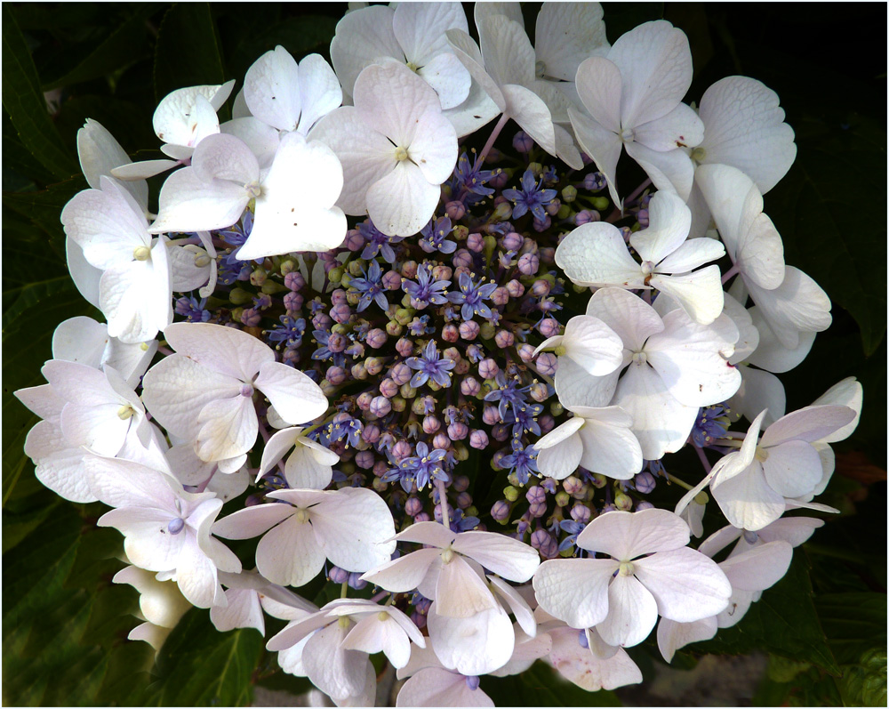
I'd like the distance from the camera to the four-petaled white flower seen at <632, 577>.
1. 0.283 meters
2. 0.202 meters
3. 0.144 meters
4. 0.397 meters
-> 2
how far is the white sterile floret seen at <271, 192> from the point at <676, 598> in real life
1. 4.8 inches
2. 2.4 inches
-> 1
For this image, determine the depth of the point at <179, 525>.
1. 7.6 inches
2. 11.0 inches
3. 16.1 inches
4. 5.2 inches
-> 1
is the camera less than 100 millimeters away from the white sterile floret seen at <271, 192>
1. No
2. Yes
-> 1
